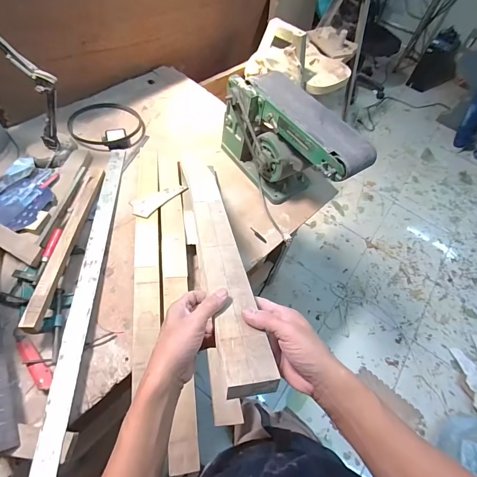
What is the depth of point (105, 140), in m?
1.075
